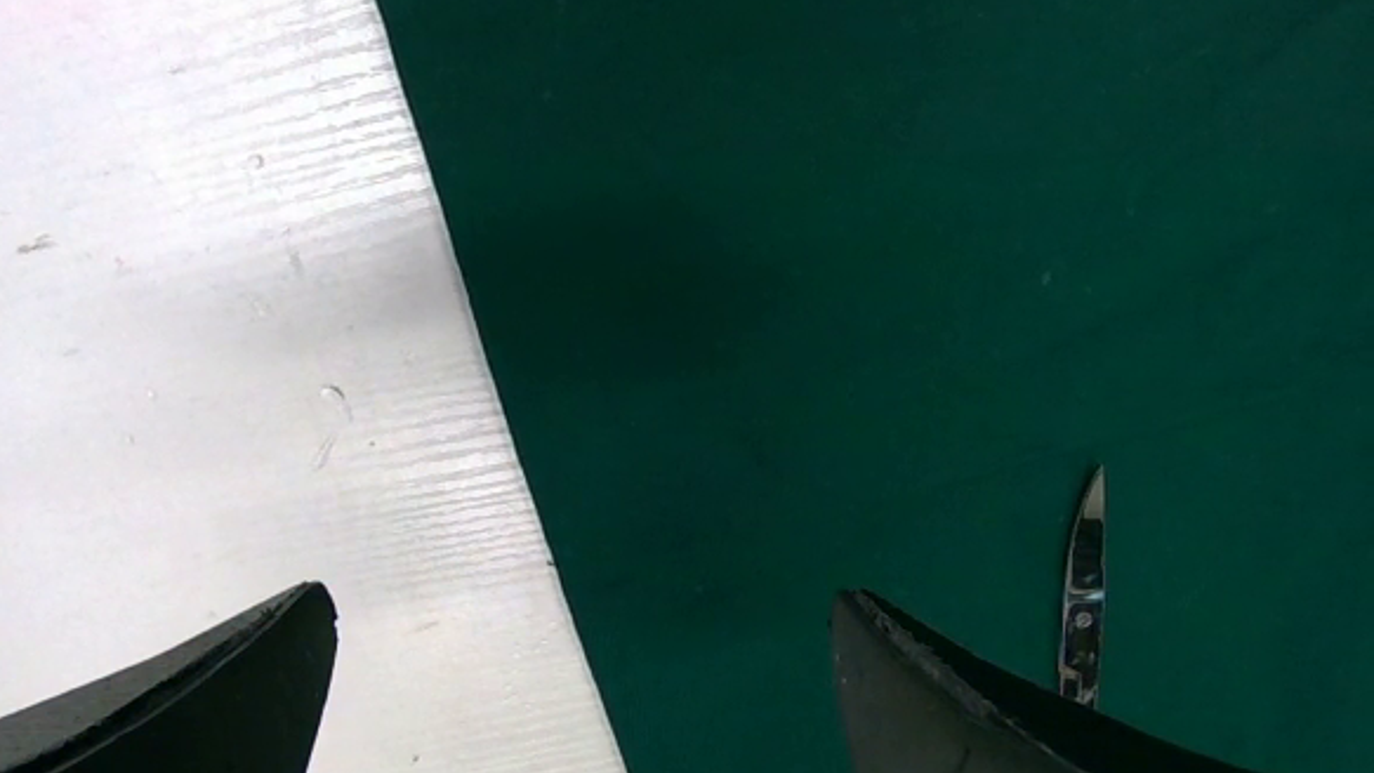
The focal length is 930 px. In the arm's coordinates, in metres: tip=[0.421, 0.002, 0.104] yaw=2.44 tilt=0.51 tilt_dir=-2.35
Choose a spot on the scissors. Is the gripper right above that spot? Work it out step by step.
Scissors: at (1087, 555)
Where the gripper would land: (585, 440)
Offset right in the image: about 0.134 m
Offset up in the image: about -0.033 m
Image right, in the arm's axes = (cos(yaw), sin(yaw)) = (cos(2.44), sin(2.44)) = (-0.764, 0.645)
Image up, in the arm's axes = (-sin(yaw), cos(yaw)) = (-0.645, -0.764)
Move = offset right * image right + offset up * image up = 0.134 * (-0.764, 0.645) + (-0.033) * (-0.645, -0.764) = (-0.081, 0.112) m
New position = tip + move = (0.421, 0.002) + (-0.081, 0.112) = (0.340, 0.114) m
Length of the move = sqrt((-0.081)^2 + 0.112^2) = 0.138 m
Lined up (within 0.02 m)? 0.138 >= 0.02, so no
